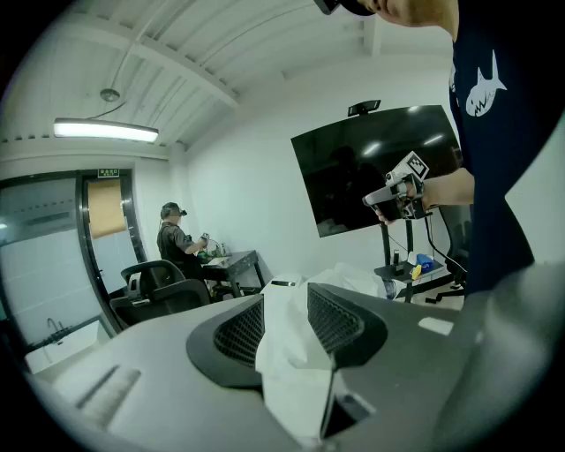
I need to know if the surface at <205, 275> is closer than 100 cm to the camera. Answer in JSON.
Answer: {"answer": false}
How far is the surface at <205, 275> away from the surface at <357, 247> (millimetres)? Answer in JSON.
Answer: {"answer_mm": 1693}
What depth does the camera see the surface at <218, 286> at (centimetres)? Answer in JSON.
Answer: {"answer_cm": 185.7}
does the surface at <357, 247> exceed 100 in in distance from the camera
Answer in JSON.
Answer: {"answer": false}
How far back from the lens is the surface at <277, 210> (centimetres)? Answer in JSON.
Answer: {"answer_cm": 143.7}
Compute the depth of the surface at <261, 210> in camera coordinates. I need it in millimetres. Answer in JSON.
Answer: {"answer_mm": 1509}
